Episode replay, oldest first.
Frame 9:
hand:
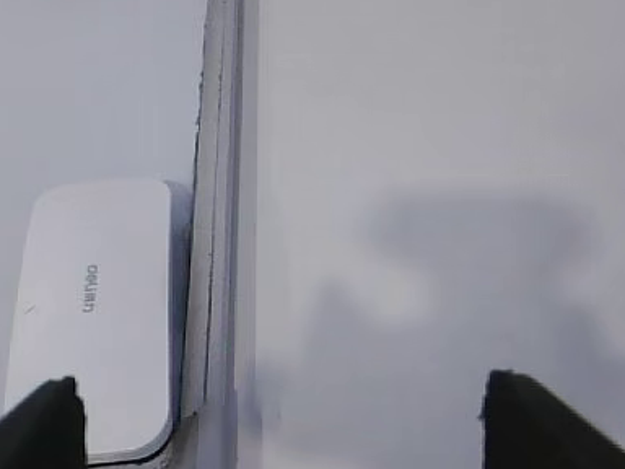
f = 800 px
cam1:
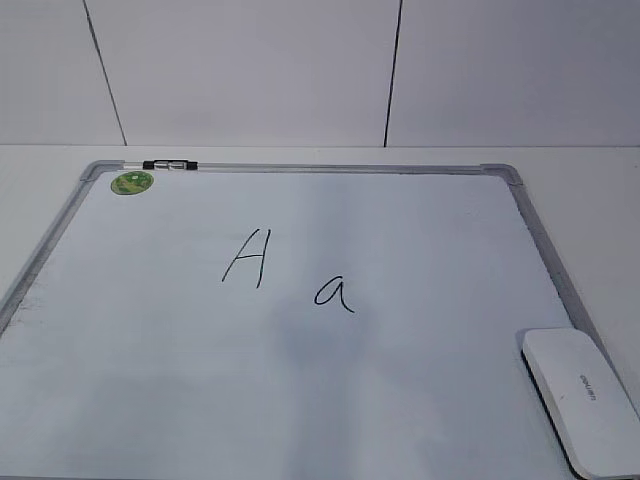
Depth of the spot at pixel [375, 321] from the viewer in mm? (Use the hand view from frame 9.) 358 mm
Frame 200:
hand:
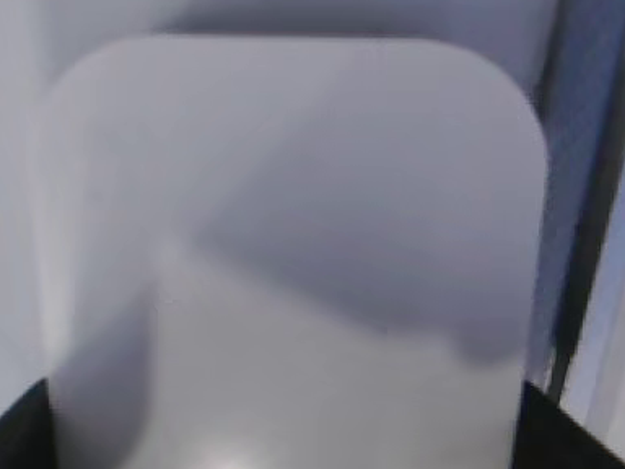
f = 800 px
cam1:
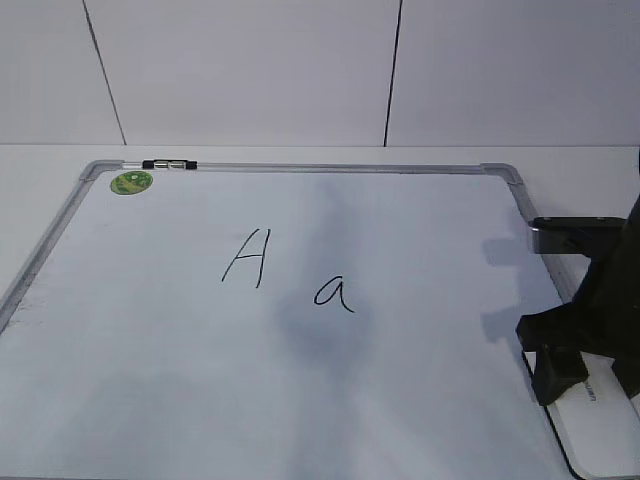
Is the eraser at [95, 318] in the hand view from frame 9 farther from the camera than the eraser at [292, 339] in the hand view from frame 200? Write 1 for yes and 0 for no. 1
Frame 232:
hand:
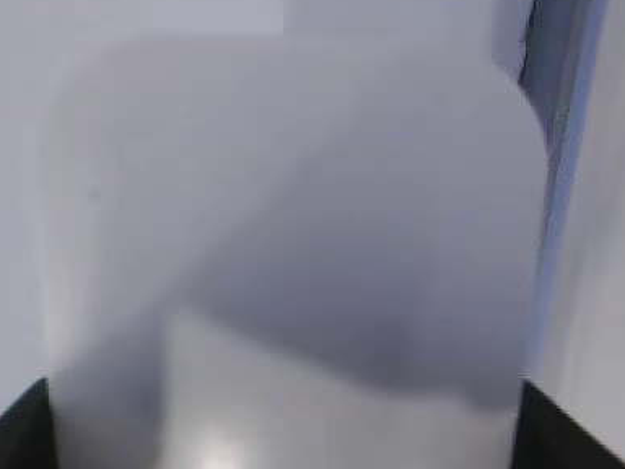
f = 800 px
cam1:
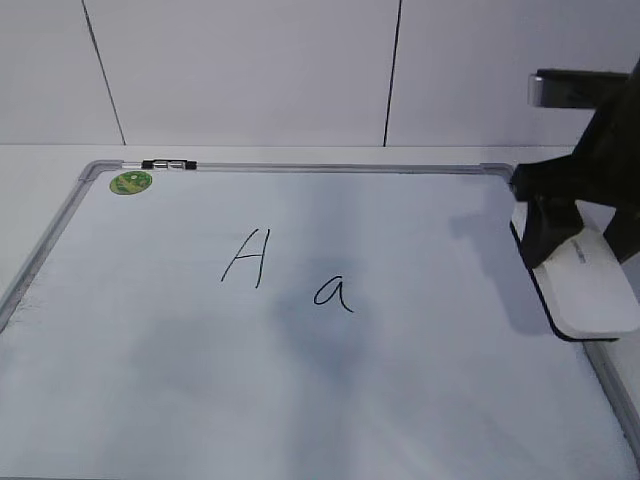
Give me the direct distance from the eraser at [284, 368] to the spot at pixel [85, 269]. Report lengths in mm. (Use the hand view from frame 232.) 27 mm
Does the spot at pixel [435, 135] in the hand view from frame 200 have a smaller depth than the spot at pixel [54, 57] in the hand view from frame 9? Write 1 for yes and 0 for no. 1
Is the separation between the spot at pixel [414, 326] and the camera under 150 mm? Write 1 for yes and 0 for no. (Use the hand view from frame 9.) 0
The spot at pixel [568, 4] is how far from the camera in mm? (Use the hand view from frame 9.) 487 mm
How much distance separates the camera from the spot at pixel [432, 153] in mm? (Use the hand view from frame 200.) 94 mm
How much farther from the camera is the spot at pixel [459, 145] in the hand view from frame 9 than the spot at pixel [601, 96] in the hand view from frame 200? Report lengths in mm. 300 mm
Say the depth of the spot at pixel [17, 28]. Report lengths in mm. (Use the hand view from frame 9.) 473 mm
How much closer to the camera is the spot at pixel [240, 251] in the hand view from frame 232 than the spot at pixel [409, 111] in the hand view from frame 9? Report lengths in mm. 342 mm
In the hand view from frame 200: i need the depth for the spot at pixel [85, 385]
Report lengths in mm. 100 mm
